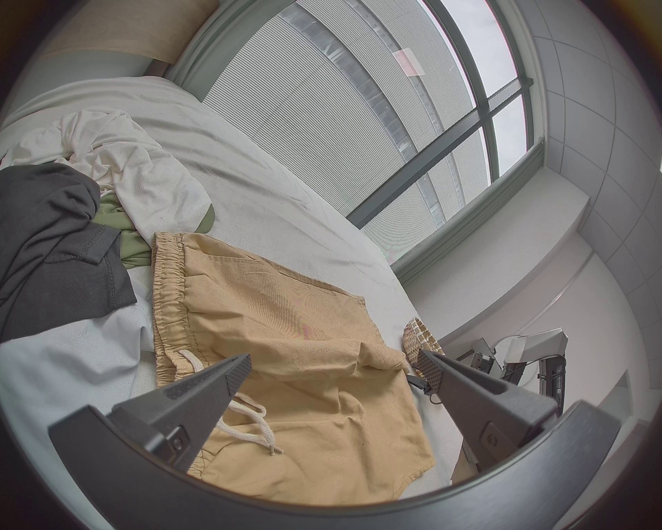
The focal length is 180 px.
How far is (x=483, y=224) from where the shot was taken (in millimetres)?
1644

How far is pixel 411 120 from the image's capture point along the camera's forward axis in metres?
1.011

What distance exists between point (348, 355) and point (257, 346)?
0.121m

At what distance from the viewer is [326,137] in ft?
3.262

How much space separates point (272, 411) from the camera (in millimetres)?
142

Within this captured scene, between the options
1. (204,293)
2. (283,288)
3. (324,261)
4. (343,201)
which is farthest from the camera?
(343,201)

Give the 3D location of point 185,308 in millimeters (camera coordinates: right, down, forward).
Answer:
(-119, 35, 120)

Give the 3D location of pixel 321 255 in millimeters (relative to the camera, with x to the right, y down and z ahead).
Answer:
(-23, -28, 493)

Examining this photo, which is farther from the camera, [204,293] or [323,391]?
[323,391]

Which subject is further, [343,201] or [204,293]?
[343,201]

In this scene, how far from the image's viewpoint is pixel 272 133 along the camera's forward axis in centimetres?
88.2

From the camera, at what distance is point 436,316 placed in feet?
5.665

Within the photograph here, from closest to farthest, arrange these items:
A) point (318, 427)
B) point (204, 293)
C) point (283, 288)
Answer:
point (204, 293) < point (318, 427) < point (283, 288)

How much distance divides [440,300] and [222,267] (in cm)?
208.7

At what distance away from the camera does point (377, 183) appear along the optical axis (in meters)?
1.348

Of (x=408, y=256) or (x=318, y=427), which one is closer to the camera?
(x=318, y=427)

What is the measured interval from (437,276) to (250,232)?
6.781 ft

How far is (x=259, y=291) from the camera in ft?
0.722

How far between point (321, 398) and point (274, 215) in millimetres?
397

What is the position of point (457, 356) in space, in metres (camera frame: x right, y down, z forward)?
(1.557, 1.115, 1.757)

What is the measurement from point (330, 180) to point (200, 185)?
1.104 meters

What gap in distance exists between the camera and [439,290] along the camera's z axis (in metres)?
1.792

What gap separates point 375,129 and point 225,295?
1.360 metres
